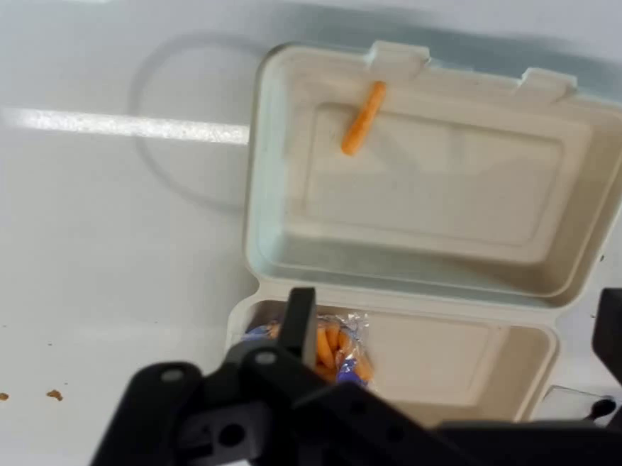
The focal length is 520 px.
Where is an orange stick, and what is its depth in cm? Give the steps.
Location: (359, 128)
Opposite edges: (346, 154), (382, 82)
Apparent size = sqrt((382 - 346)**2 + (154 - 82)**2) = 80 px
Real size ~ 4.7 cm
Distance = focal length * real size / apparent size = 520 * 4.7 / 80 = 30.6 cm
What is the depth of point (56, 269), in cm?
36.5
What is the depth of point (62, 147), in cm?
31.9
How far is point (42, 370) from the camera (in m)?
0.415
